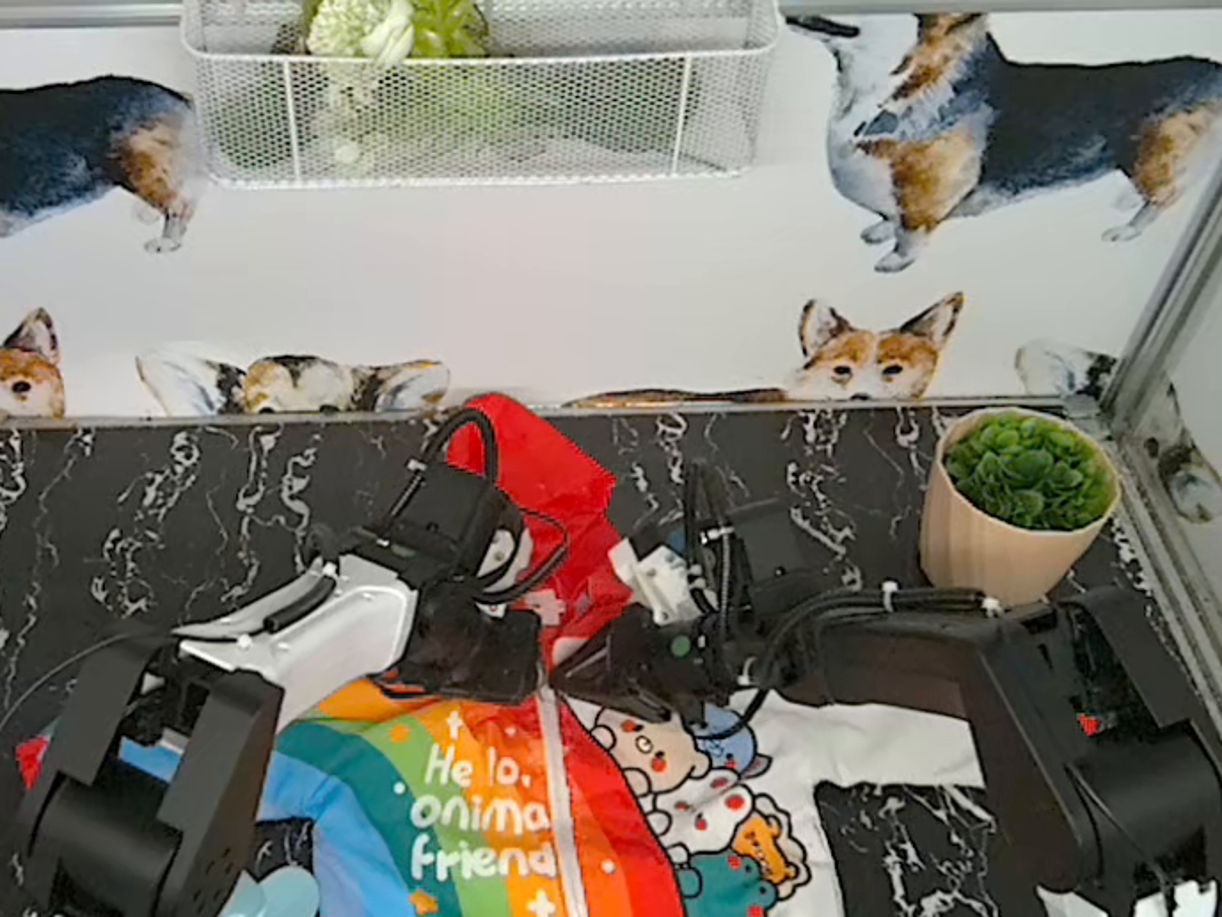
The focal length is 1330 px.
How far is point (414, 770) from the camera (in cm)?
97.8
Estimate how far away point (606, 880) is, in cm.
92.7
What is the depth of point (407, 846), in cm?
95.1
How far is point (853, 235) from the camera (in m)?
1.140
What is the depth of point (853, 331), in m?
1.235
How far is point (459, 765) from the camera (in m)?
0.990
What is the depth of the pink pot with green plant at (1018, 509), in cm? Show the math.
Endpoints: (922, 509), (1114, 509)
True size: about 14.4 cm
Size in the image = 1114 - 922 = 192 px
Distance = focal length * true size / size in the image = 1330 * 14.4 / 192 = 99.8 cm
